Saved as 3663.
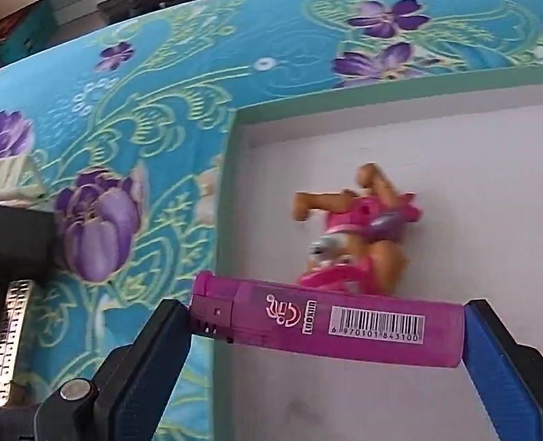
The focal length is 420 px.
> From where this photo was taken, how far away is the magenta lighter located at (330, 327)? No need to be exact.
11 cm.
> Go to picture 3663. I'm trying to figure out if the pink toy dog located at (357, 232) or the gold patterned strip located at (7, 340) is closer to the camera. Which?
The pink toy dog.
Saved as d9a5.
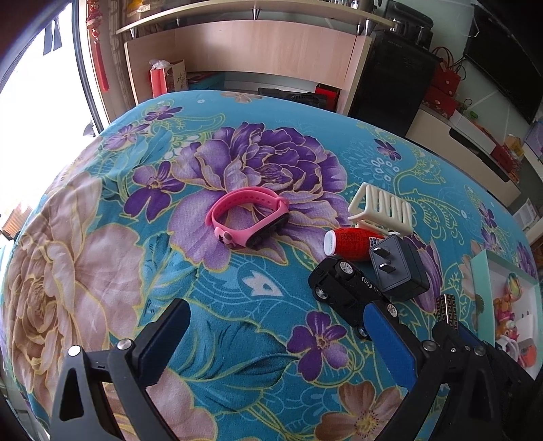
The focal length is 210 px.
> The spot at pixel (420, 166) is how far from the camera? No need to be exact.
25 cm.
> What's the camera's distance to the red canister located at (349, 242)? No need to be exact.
15 cm.
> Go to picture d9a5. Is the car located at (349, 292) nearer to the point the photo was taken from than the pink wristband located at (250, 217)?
Yep.
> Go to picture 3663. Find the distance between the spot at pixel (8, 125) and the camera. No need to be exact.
35 cm.
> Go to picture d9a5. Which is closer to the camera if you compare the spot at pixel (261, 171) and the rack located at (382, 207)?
The rack located at (382, 207).
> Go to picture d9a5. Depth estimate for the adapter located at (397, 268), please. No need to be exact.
12 cm.
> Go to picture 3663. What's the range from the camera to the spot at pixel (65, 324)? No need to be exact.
21 cm.
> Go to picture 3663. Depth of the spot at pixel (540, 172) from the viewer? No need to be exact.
19 cm.
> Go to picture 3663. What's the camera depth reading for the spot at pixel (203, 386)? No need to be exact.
18 cm.
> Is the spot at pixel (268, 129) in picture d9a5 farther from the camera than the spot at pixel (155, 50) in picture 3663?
Nope.
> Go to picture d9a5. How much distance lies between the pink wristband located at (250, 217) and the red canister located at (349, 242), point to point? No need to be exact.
9 cm.
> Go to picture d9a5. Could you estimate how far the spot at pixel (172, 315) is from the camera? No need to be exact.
9 cm.
